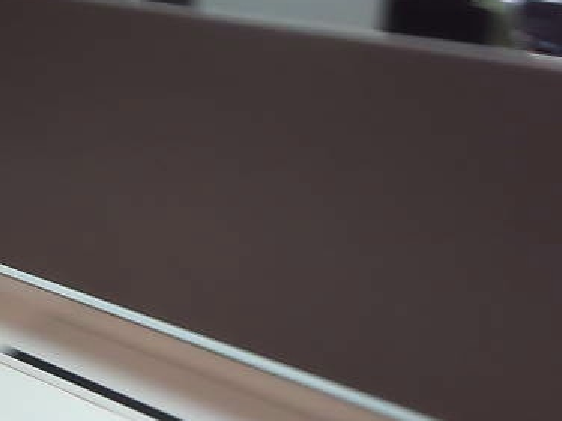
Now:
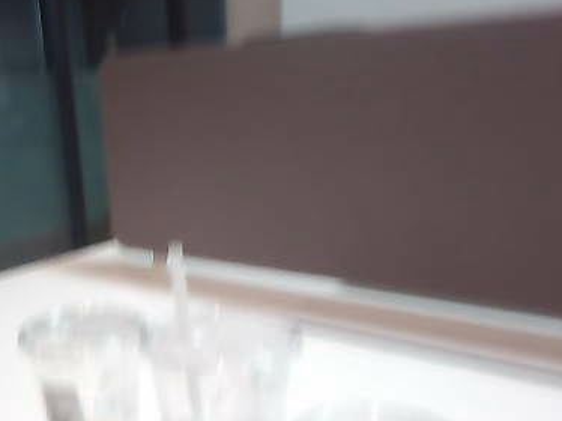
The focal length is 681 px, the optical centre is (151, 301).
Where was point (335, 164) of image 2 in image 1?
[79, 169]
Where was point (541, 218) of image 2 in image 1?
[276, 269]
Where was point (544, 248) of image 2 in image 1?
[277, 298]
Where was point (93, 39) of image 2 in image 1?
out of view
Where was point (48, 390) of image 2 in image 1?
out of view
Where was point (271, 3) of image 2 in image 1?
out of view
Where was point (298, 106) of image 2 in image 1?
[38, 94]
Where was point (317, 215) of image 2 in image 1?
[61, 220]
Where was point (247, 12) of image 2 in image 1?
out of view
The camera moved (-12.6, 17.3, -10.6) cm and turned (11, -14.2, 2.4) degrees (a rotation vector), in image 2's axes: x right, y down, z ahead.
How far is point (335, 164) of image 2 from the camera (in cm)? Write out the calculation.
In image 1: (79, 169)
Lens distortion: small
Without the rotation = (79, 169) rotated by (-11, 14.2, -2.4) degrees = (246, 301)
Shift in y = 301 - 164 = 137 px
Pixels from centre = 301 - 301 = 0 px
Depth = (focal length × move down - pixels from centre × move ahead) / shift = (681 × 17.3 - 0 × (-10.6)) / 137 = (11781.3 - 0) / 137 = 11781.3 / 137 = 86.0 cm
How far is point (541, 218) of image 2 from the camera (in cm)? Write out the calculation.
In image 1: (276, 269)
Lens distortion: small
Without the rotation = (276, 269) rotated by (-11, 14.2, -2.4) degrees = (467, 394)
Shift in y = 394 - 218 = 176 px
Pixels from centre = 394 - 301 = 93 px
Depth = (focal length × move down - pixels from centre × move ahead) / shift = (681 × 17.3 - 93 × (-10.6)) / 176 = (11781.3 - (-985.8)) / 176 = 12767.1 / 176 = 72.5 cm
